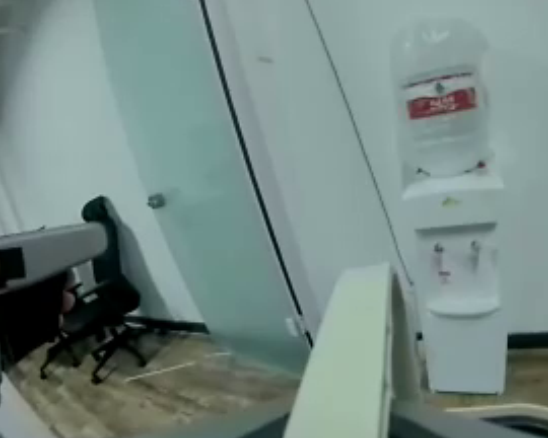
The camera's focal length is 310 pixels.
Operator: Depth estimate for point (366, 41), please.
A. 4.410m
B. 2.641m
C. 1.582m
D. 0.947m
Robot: D.
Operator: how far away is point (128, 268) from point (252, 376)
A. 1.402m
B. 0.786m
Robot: A.
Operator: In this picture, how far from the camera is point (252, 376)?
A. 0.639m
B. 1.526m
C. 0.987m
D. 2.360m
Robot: B.
